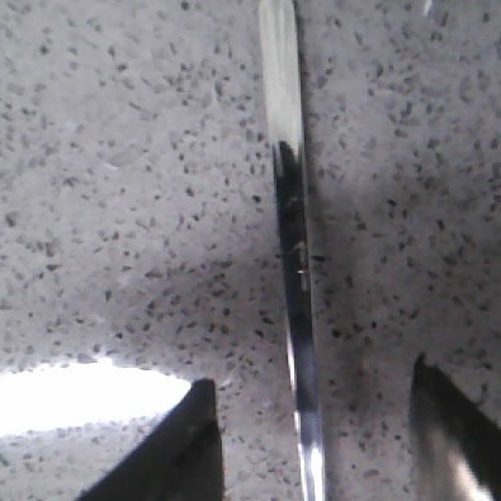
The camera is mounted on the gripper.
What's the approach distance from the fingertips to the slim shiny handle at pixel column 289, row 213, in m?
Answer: 0.046
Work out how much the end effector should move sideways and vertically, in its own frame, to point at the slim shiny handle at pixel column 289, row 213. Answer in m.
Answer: left 0.007, up 0.026
